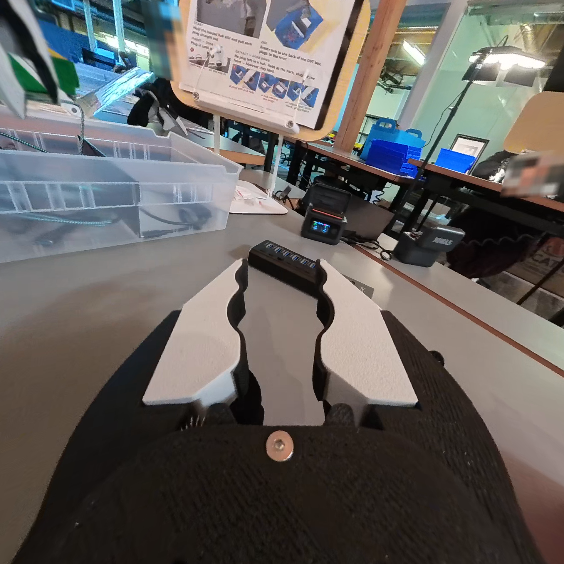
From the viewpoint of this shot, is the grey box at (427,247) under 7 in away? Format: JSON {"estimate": false}
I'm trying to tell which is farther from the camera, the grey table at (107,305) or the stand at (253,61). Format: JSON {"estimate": "stand"}
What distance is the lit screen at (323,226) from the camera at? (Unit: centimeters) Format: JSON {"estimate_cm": 43.3}
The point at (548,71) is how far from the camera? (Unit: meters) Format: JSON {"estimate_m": 2.451}
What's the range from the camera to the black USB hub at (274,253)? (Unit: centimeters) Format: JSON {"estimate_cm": 32.0}
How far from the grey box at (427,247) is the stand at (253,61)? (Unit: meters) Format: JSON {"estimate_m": 0.465}
